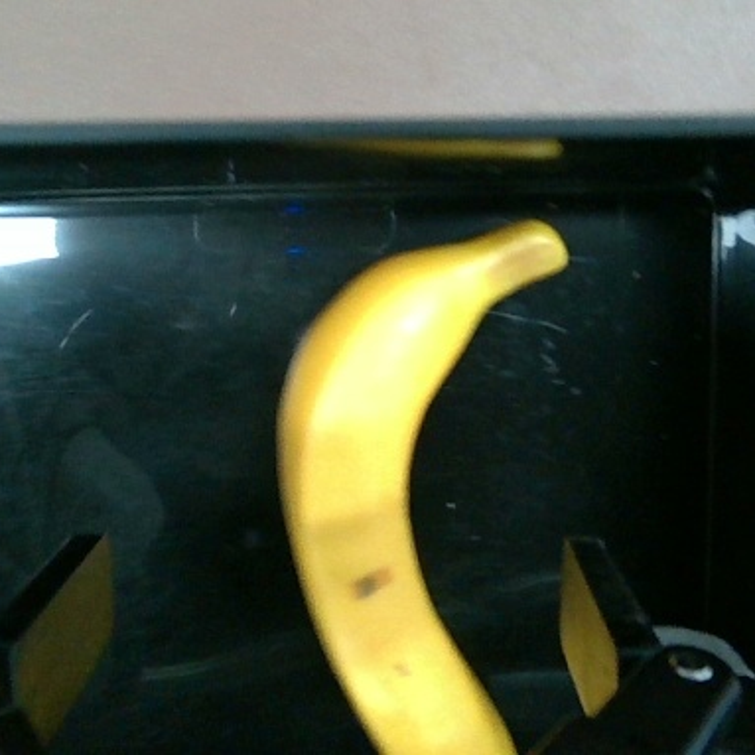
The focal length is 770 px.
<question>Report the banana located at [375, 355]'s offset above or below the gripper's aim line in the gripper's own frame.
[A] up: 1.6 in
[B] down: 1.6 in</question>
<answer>A</answer>
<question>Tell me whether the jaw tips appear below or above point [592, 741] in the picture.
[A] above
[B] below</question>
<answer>A</answer>
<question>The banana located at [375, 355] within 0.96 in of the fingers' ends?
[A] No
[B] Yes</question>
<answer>A</answer>
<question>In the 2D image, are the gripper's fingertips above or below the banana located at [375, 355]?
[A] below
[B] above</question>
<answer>A</answer>
